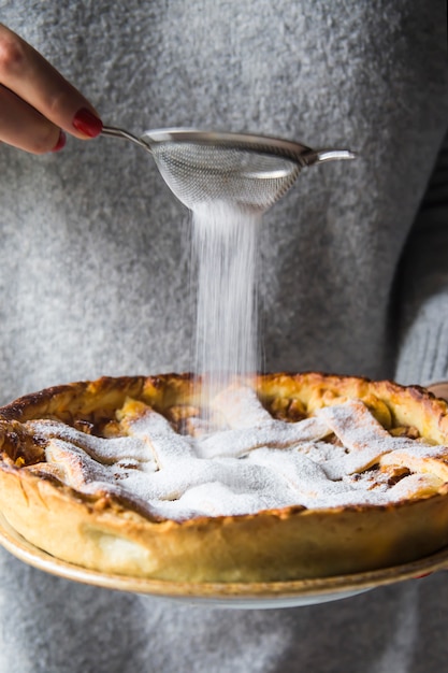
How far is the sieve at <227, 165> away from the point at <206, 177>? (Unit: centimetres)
1.4cm.

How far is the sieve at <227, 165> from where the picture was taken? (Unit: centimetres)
51.9cm.

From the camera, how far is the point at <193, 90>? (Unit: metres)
0.612m.

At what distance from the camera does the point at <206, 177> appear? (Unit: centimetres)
52.9cm.

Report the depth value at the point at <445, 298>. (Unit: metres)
0.640m.

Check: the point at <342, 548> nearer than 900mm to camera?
Yes.

